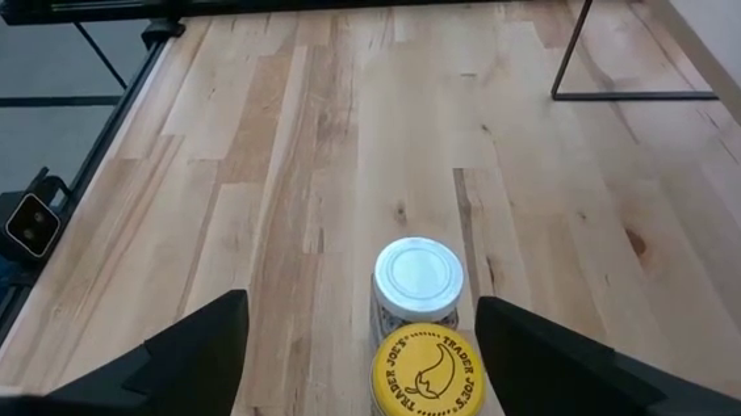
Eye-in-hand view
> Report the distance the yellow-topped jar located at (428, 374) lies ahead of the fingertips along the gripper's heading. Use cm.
The yellow-topped jar located at (428, 374) is 5.4 cm ahead.
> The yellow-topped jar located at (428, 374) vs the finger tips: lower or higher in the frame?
In the frame, the yellow-topped jar located at (428, 374) appears lower than the finger tips.
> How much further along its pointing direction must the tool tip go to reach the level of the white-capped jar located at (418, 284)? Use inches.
3.7 in or so.
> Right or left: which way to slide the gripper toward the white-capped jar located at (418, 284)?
Right for the white-capped jar located at (418, 284).
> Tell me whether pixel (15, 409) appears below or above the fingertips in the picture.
Pixel (15, 409) appears below the fingertips in the picture.
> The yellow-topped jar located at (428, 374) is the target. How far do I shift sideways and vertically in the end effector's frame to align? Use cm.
To center the yellow-topped jar located at (428, 374) on the tool axis, the gripper moves 3.4 cm to the right and 6.2 cm down.
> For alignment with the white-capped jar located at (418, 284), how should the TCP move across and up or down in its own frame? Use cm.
To center the white-capped jar located at (418, 284) on the tool axis, the gripper moves 3.6 cm to the right and 3.9 cm down.
